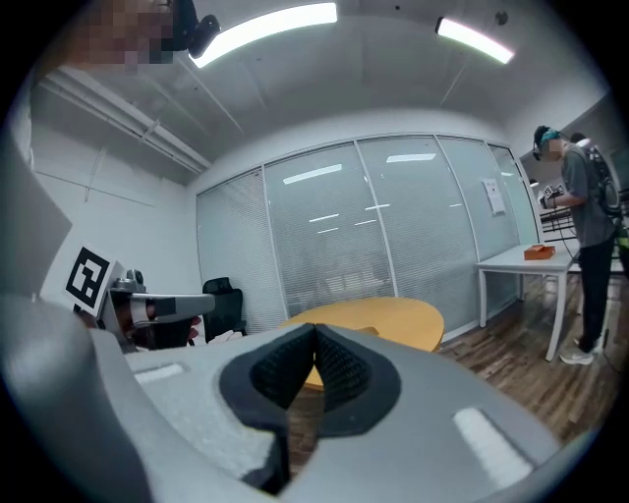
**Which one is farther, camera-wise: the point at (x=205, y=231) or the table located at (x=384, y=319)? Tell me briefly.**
The farther one is the point at (x=205, y=231).

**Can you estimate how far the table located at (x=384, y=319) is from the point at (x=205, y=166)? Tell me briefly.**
My estimate is 9.0 feet.

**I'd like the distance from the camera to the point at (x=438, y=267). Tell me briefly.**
It's 4.1 feet away.

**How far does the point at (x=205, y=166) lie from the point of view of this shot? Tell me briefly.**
Estimated at 5.6 feet.

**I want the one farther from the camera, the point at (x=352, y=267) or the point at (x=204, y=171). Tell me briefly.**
The point at (x=204, y=171), by depth.

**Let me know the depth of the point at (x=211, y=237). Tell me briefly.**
5.3 feet from the camera.

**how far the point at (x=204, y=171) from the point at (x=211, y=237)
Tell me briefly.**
It's about 3.5 feet.

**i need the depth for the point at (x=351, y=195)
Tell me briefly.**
It's roughly 4.7 feet from the lens.

